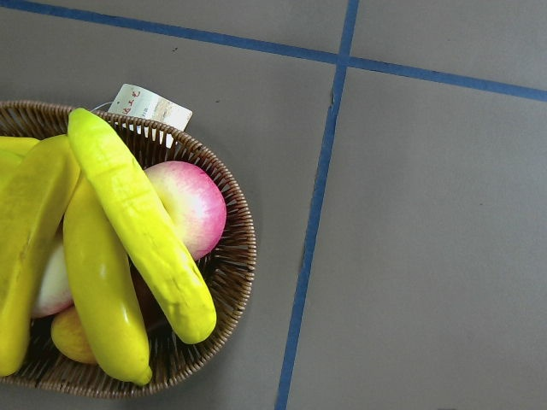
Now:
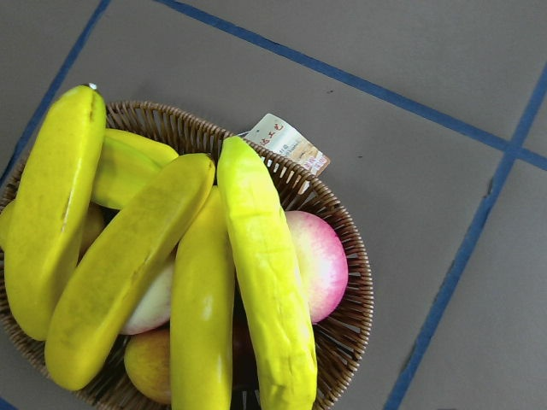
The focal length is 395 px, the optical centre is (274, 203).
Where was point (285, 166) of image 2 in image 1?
[146, 126]
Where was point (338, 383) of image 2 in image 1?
[241, 295]
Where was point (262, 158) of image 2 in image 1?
[122, 124]
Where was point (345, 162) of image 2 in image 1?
[206, 110]
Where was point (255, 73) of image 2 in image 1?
[101, 49]
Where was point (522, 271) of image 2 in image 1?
[374, 160]
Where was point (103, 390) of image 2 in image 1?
[43, 372]
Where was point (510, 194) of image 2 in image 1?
[349, 99]
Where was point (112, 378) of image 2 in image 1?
[49, 360]
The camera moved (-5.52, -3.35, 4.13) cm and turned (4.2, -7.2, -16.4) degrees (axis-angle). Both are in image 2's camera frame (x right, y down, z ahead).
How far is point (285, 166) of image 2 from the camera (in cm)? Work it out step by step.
In image 1: (146, 126)
Lens distortion: small
Without the rotation = (146, 126) rotated by (-4.2, 7.2, 16.4) degrees = (221, 132)
Disparity in x = 221 - 285 = -64 px
Pixels from centre = 221 - 274 = -53 px
Depth = (focal length × move right - pixels from centre × move ahead) / disparity = (395 × (-5.52) - (-53) × 4.13) / (-64) = (-2180.4 - (-218.89)) / (-64) = -1961.51 / (-64) = 30.6 cm
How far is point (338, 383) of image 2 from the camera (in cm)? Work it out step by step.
In image 1: (241, 295)
Lens distortion: small
Without the rotation = (241, 295) rotated by (-4.2, 7.2, 16.4) degrees = (261, 319)
Disparity in x = 261 - 338 = -77 px
Pixels from centre = 261 - 274 = -13 px
Depth = (focal length × move right - pixels from centre × move ahead) / disparity = (395 × (-5.52) - (-13) × 4.13) / (-77) = (-2180.4 - (-53.69)) / (-77) = -2126.71 / (-77) = 27.6 cm
